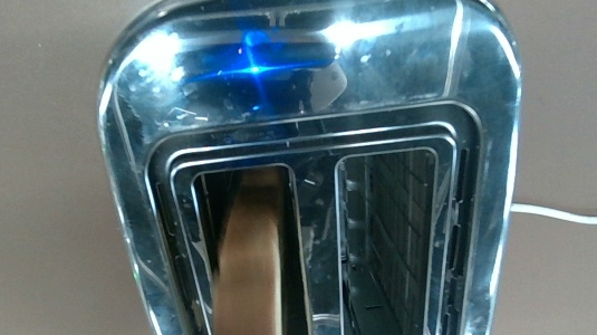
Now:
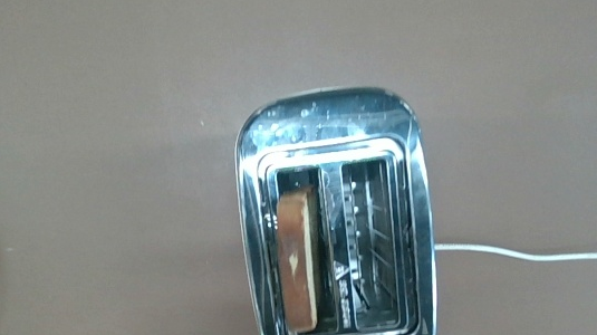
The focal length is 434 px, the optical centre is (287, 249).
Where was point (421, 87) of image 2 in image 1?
out of view
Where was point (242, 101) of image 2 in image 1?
out of view
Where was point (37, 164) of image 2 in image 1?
out of view
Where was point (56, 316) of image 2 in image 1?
out of view
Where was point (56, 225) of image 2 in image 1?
out of view
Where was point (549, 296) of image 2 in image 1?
[593, 267]
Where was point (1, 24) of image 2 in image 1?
out of view
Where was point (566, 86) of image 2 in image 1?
out of view
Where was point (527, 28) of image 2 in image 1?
out of view
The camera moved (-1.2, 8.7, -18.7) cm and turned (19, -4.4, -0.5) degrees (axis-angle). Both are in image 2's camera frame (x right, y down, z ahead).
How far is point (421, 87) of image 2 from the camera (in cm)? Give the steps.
Same point in image 1: out of view, so can't triangulate
Depth ≈ 50.6 cm
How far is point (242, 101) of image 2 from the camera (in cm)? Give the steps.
Same point in image 1: out of view, so can't triangulate
Depth ≈ 51.2 cm
